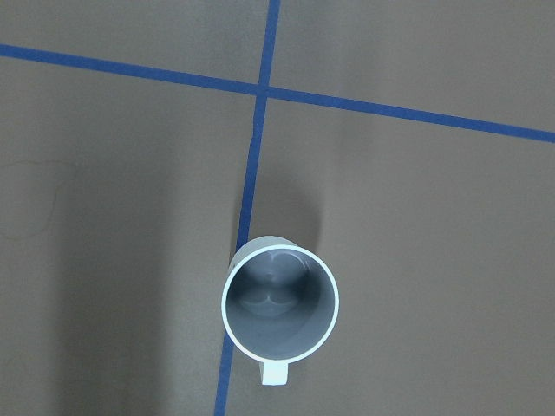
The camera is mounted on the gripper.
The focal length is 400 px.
[request] In terms of distance from the camera, by what margin does the spot at (477, 328) exceed the spot at (29, 69)?
[reply] 0.05 metres
[request] Is distance camera to the cup at (281, 308) smaller than 0.15 metres? (yes/no)
[reply] no
[request] How far into the scene is the spot at (90, 275), counting from the camera?
[reply] 0.36 metres
[request] Less than 0.16 metres between the lens and the spot at (272, 190)? (yes/no)
[reply] no
[request] Based on this photo, what's the distance between the spot at (272, 190) and the cup at (281, 308)?
[reply] 0.11 metres
[request] Quick one: depth of the spot at (435, 145)?
[reply] 0.38 metres
[request] If you measured straight from the spot at (29, 69) to the spot at (486, 251) with a ruler, what would you get?
[reply] 0.45 metres
